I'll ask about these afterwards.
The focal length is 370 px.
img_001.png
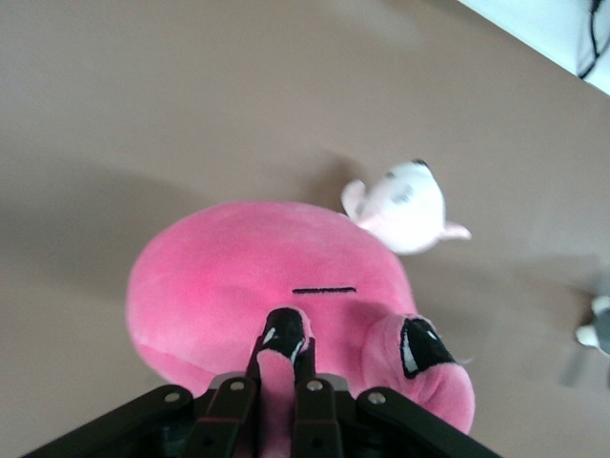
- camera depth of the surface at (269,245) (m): 0.184
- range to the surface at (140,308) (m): 0.175
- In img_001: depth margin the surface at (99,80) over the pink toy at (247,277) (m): 0.266
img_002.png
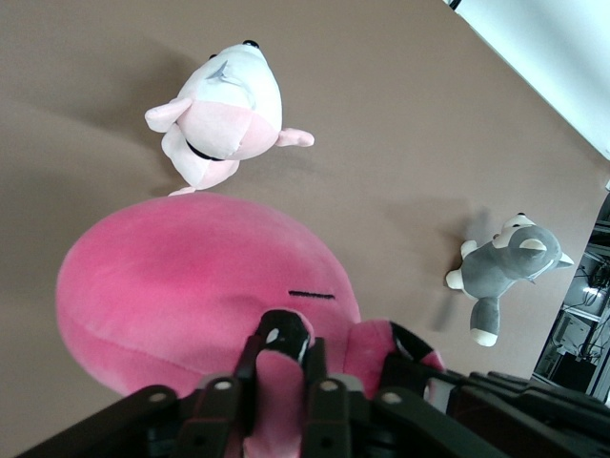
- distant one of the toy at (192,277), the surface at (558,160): surface at (558,160)
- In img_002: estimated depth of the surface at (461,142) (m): 0.704
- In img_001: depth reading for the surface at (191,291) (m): 0.175
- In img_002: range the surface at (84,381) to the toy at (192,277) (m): 0.406
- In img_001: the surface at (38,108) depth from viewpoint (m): 0.429
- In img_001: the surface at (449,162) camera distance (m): 0.602
